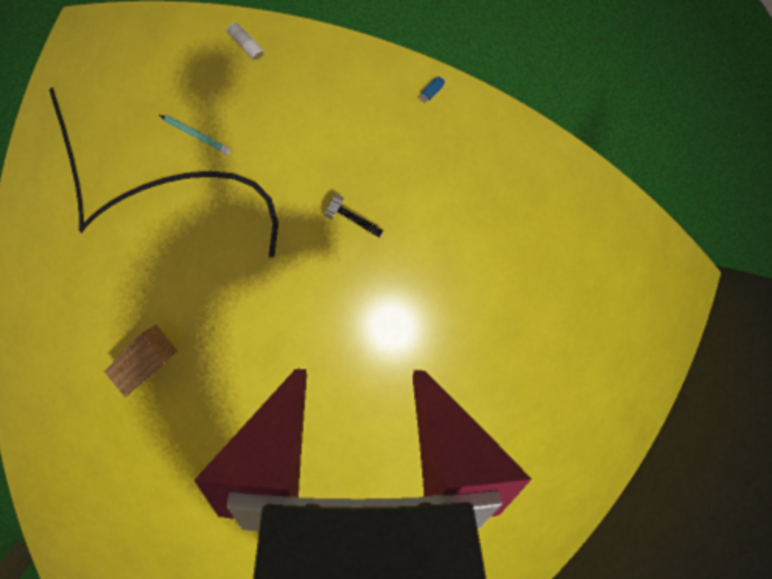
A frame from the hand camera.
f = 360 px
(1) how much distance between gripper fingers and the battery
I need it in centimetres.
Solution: 33.2 centimetres
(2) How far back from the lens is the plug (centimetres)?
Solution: 28.7 centimetres
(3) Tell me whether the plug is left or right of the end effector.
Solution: right
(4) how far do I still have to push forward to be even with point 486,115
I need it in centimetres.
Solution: 26.0 centimetres
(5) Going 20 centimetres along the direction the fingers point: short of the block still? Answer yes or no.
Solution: no
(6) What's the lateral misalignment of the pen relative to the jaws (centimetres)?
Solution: left: 15.0 centimetres
